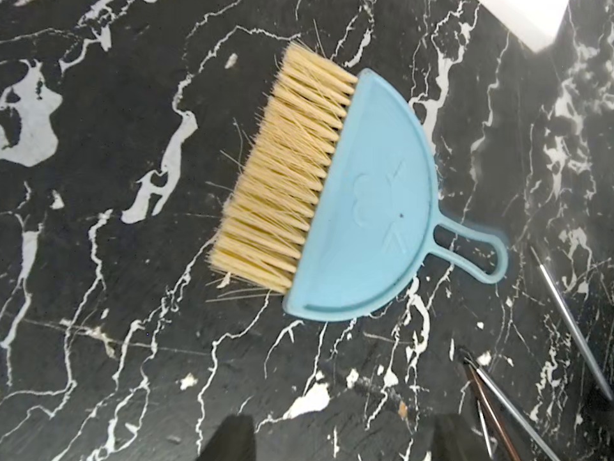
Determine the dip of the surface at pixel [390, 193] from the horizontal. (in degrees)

2°.

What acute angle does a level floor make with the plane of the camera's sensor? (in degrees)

18°.

